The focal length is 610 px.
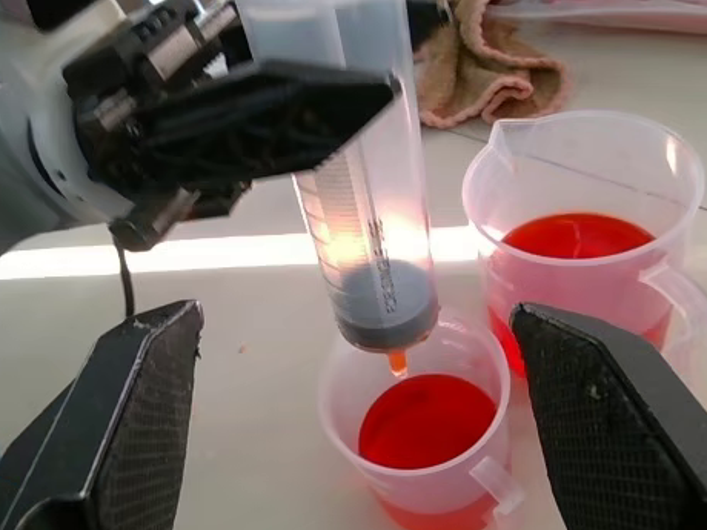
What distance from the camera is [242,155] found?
146 mm

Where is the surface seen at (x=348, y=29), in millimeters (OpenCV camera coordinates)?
(-1, -52, 135)

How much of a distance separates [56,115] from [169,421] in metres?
0.13

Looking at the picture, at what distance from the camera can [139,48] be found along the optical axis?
0.16 metres

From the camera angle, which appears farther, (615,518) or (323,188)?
(323,188)

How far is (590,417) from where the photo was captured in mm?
77

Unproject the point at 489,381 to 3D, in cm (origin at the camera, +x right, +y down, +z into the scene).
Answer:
(5.9, 5.1, 26.5)

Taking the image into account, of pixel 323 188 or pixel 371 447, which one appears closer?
pixel 323 188

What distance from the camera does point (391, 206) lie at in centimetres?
17.3

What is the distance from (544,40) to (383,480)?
1.367 feet

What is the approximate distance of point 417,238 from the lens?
7.35 inches

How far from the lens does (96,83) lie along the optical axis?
0.16 m

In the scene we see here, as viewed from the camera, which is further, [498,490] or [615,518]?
[498,490]

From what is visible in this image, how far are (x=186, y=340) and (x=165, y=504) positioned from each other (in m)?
0.02

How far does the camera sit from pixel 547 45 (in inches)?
20.11

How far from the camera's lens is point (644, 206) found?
0.966 ft

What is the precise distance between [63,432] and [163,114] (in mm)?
109

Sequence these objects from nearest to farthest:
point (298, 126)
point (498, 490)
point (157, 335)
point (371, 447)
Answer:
point (157, 335)
point (298, 126)
point (498, 490)
point (371, 447)

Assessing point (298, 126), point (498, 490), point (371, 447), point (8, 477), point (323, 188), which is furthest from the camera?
point (371, 447)

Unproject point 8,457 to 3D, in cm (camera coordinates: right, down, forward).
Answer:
(-3.5, 2.0, 5.8)

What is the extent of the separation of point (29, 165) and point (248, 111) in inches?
4.22

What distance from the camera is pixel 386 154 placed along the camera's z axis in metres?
0.16

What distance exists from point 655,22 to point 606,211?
23.7cm
